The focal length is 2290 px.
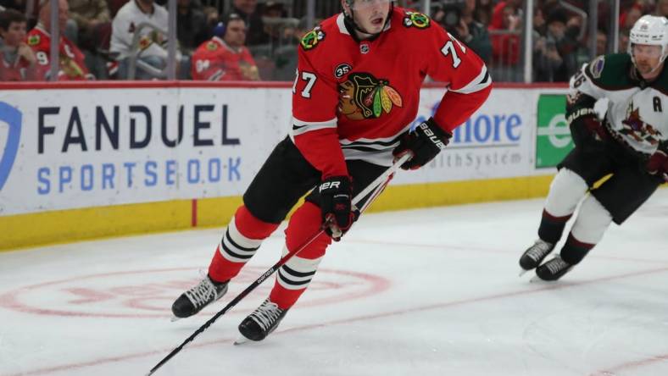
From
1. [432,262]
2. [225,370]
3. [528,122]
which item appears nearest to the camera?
[225,370]

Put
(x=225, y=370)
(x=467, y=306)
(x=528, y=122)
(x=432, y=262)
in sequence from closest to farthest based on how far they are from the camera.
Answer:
(x=225, y=370) < (x=467, y=306) < (x=432, y=262) < (x=528, y=122)

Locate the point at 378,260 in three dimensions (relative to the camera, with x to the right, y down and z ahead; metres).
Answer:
(0.22, 0.35, 11.14)

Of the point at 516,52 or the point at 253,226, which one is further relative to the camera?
the point at 516,52

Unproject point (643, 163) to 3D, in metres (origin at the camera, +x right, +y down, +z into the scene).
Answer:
(1.26, -0.10, 9.34)

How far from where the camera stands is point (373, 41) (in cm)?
702

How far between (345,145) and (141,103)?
205 inches

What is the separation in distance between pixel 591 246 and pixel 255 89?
4.42 meters

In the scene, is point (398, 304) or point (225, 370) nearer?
point (225, 370)

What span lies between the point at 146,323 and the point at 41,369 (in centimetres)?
139

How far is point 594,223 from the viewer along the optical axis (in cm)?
955

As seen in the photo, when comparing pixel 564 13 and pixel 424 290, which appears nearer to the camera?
pixel 424 290

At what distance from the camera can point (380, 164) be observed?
24.6ft

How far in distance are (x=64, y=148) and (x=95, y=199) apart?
0.48 m

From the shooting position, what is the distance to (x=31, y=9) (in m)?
11.6

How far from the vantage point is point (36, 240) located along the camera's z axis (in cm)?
1163

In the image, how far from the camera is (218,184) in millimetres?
13357

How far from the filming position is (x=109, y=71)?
1231 centimetres

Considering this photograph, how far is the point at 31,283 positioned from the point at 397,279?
1596mm

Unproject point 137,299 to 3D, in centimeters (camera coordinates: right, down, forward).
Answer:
(-76, 43, 891)

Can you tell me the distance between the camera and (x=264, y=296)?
9.15 metres

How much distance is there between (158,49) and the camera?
510 inches

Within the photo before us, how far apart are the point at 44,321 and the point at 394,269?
2.83 m
